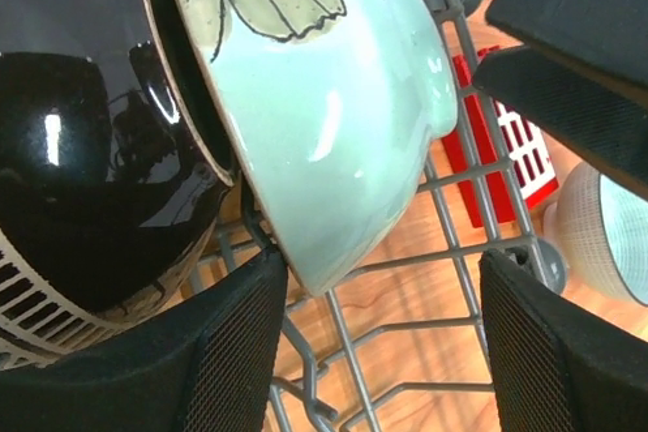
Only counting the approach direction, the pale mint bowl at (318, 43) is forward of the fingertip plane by 2.6 centimetres.
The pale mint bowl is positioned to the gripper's left.
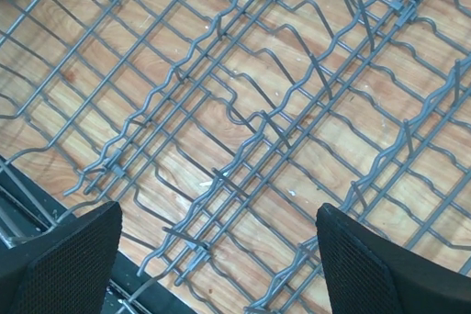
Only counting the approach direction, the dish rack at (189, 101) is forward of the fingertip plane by 22.0 centimetres.
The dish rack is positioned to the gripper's left.
